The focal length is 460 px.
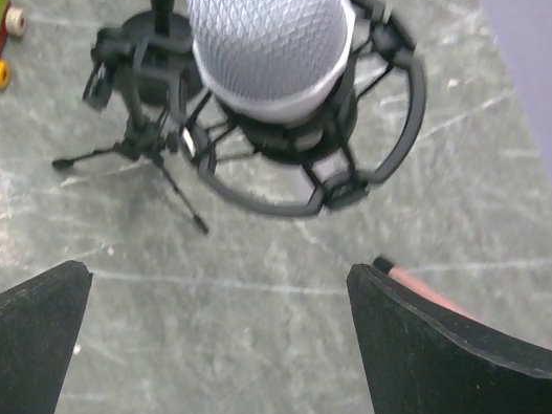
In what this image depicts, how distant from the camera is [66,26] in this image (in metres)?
0.502

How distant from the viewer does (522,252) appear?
0.615m

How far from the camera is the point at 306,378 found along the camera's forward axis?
0.511 metres

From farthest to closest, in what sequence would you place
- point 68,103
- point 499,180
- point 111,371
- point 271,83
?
point 499,180 > point 68,103 > point 111,371 > point 271,83

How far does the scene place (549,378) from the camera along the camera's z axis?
0.058 metres

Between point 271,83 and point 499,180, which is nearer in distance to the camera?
point 271,83

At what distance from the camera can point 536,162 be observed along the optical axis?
2.115 ft

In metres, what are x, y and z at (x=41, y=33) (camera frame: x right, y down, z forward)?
(-0.266, -0.197, 0.494)

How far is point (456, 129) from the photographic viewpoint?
61.9 centimetres

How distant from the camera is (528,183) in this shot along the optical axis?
2.085ft

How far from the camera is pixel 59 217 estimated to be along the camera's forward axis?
0.466 m

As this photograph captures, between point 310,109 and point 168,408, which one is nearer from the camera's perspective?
point 310,109

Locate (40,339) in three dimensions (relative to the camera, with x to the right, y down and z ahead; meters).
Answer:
(-0.060, 0.034, 0.110)

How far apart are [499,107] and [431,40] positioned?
0.129m

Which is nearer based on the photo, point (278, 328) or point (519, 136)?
point (278, 328)

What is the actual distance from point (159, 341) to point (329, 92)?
398mm

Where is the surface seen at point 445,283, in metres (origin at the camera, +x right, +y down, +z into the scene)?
(0.207, 0.094, 0.578)

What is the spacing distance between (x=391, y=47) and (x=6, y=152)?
43.7 centimetres

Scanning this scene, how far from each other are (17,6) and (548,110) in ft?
2.194

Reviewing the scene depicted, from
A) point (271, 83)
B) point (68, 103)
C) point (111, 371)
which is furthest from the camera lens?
point (68, 103)

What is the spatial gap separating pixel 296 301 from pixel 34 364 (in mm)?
430

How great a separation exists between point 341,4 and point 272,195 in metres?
0.407

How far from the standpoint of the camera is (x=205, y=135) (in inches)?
7.20
